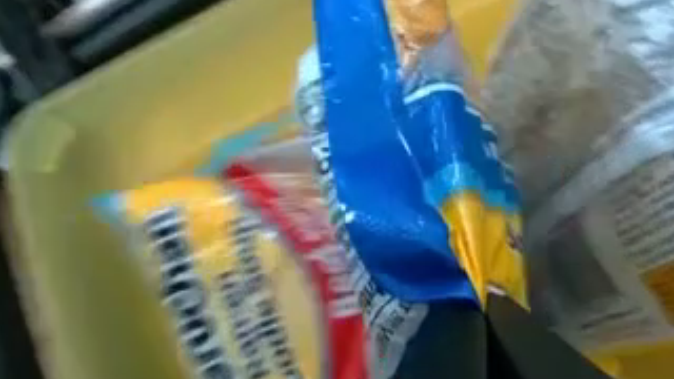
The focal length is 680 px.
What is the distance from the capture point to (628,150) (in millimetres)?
143

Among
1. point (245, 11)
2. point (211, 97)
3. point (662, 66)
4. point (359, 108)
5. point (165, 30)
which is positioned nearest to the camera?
point (359, 108)

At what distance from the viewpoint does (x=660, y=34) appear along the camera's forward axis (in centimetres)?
13.8

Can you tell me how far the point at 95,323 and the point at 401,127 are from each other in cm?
19.0

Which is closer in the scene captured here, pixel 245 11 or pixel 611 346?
pixel 611 346

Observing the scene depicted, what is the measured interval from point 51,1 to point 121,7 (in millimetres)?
38

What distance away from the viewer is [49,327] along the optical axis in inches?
9.78

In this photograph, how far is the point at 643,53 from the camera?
141 mm

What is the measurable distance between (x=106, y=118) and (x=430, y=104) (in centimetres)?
19.6

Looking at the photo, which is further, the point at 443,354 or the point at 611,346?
the point at 611,346

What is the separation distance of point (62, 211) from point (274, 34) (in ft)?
0.343

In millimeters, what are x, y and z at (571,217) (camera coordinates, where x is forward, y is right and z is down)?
(158, 56, 7)

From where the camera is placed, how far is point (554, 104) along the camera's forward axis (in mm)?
162

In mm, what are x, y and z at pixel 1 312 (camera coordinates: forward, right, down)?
(312, -144, 54)

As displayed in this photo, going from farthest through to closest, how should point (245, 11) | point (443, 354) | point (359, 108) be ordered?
point (245, 11) → point (359, 108) → point (443, 354)

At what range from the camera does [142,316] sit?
0.924ft

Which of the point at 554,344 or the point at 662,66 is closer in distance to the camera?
the point at 554,344

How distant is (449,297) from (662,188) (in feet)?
0.220

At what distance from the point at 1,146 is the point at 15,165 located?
7.0 cm

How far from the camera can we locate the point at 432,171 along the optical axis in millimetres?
105

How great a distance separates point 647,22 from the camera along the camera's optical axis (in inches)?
5.53

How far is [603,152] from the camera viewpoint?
0.149m

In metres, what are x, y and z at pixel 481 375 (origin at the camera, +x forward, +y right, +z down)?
(0.075, 0.016, 0.021)
